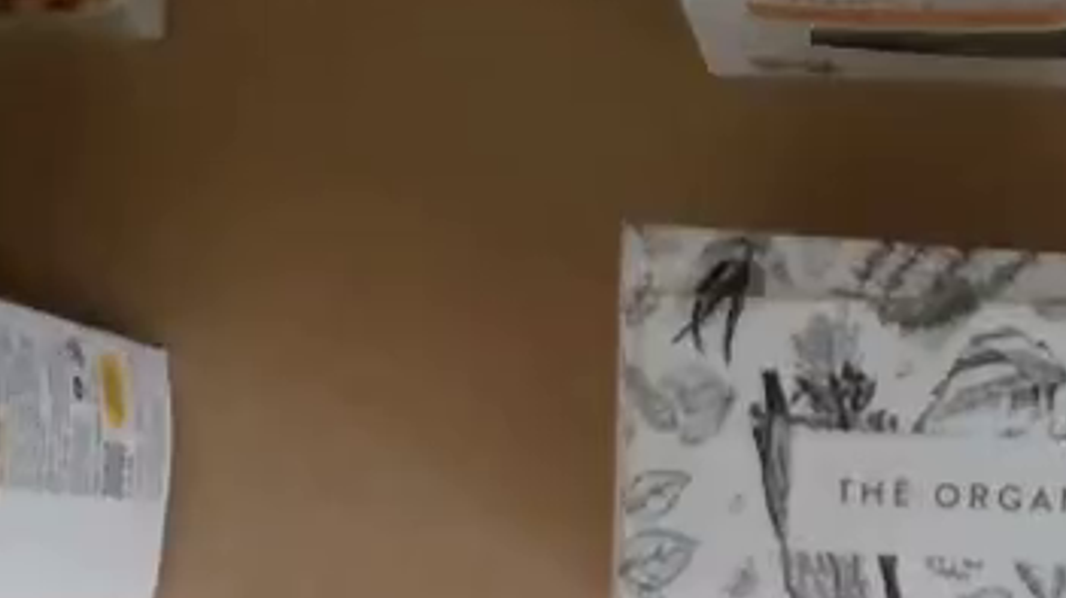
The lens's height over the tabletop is 0.400 metres.
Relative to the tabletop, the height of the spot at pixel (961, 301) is 0.186 metres.
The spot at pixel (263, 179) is 0.000 metres above the tabletop.
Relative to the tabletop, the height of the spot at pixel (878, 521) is 0.186 metres.
